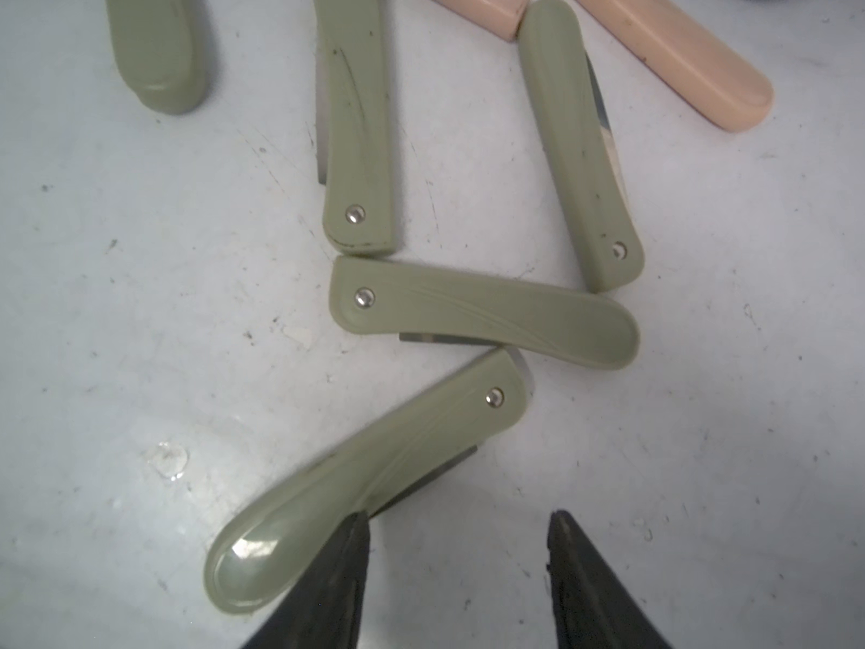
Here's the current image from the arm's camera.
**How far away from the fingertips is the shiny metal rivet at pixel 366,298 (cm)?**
~6.6 cm.

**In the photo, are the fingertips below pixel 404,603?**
No.

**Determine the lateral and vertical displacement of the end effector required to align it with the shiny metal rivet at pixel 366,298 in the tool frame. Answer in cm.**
Left by 2.9 cm; up by 4.5 cm.

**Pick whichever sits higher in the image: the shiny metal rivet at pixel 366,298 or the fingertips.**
The shiny metal rivet at pixel 366,298.

